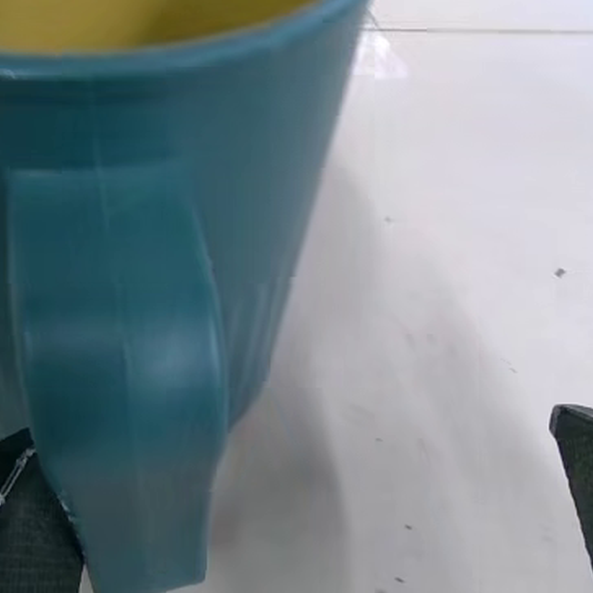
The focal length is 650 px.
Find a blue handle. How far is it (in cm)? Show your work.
Position in the image: (116, 305)
Edges: (25, 390), (224, 368)
Size in the image = √((224 - 25)² + (390 - 368)²) = 200 px
Physical size ≈ 1.9 cm
Distance = focal length × physical size / size in the image = 650 × 1.9 / 200 = 6.2 cm
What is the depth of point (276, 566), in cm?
12.5
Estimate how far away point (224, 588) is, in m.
0.121
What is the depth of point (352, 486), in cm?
13.6
